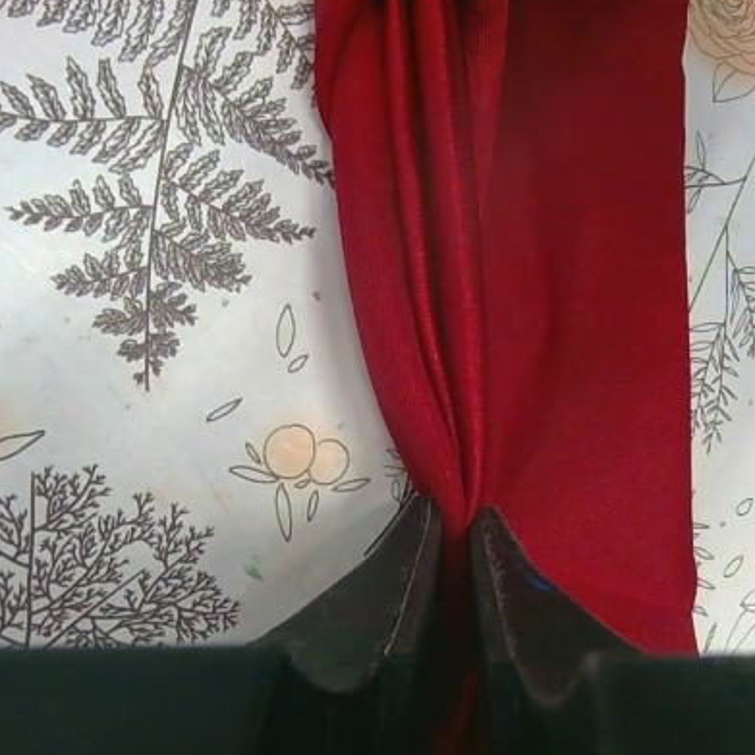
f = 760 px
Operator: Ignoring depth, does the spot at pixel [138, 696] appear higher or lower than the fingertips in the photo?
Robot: The spot at pixel [138, 696] is lower in the photo.
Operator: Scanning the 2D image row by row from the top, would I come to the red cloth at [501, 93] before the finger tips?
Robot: Yes.
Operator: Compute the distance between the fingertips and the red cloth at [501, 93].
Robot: The gap is 8.2 centimeters.
